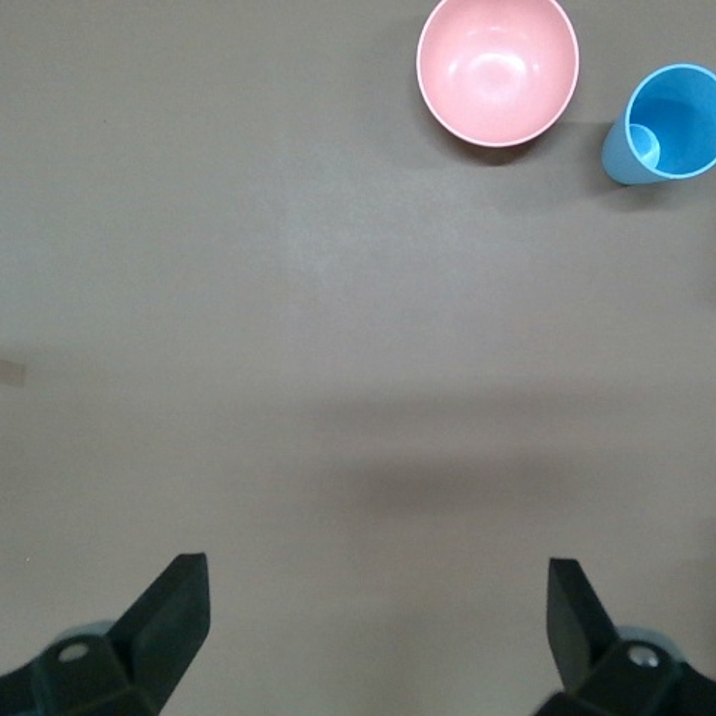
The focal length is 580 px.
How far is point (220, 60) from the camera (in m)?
0.526
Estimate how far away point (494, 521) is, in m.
0.579
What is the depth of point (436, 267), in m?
0.548
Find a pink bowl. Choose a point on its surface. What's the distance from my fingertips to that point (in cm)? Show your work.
Where the fingertips would meet: at (383, 570), depth ≈ 16.4 cm
Pink bowl: at (495, 70), depth ≈ 51.5 cm
Forward = object depth - fingertip depth = 51.5 - 16.4 = 35.1 cm
Right of the fingertips ≈ 7.8 cm
Down from the fingertips ≈ -31.9 cm
Distance = sqrt(forward^2 + right^2 + down^2) = sqrt(35.1^2 + 7.8^2 + (-31.9)^2) = 48.1 cm
